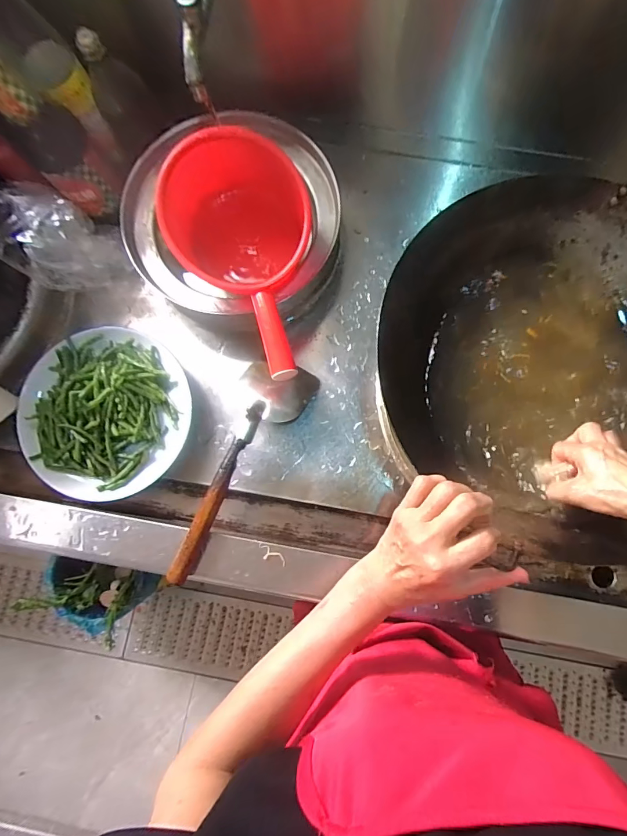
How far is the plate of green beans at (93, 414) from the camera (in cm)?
58.5
